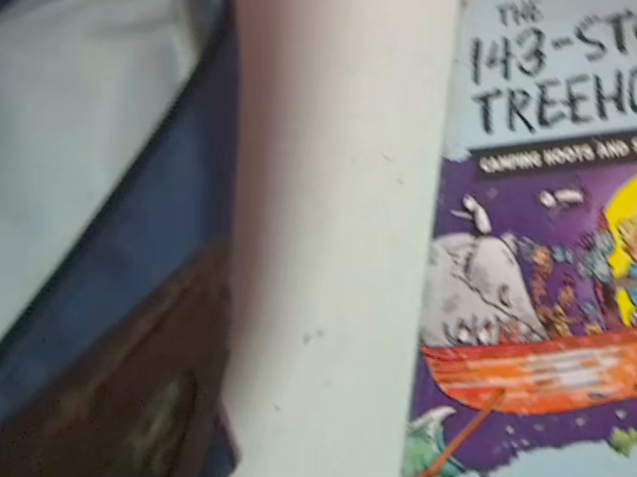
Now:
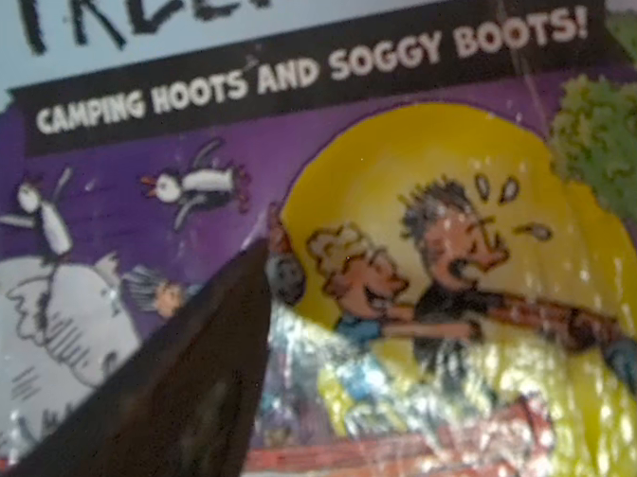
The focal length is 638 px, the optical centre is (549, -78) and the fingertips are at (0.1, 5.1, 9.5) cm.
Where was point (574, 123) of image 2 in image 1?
out of view
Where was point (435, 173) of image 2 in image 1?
out of view
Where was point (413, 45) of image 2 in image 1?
out of view
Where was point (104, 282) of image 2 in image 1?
[506, 246]
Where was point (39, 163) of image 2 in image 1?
[478, 185]
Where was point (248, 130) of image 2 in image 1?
[590, 173]
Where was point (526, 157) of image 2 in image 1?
out of view
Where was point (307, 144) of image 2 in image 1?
[618, 180]
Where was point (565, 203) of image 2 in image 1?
out of view
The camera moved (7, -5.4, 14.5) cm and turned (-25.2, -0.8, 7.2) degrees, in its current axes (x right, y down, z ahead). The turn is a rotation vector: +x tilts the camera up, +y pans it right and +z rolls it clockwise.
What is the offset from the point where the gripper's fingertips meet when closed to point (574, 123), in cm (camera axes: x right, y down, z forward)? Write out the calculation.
Same point in image 1: out of view, so can't triangulate
Estimated depth ≈ 8.9 cm
Right of the camera ≈ 0.4 cm
Down from the camera ≈ 2.6 cm
From the fingertips = (right, down, depth) - fingertips = (0.4, 2.6, 8.9) - (0.1, 5.1, 9.5) = (0.3, -2.5, -0.6) cm
Between the fingers? no
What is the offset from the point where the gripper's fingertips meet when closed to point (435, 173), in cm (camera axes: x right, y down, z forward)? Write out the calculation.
Same point in image 1: out of view, so can't triangulate
Estimated depth ≈ 9.2 cm
Right of the camera ≈ -1.7 cm
Down from the camera ≈ 3.4 cm
From the fingertips = (right, down, depth) - fingertips = (-1.7, 3.4, 9.2) - (0.1, 5.1, 9.5) = (-1.8, -1.7, -0.3) cm
Between the fingers? maybe
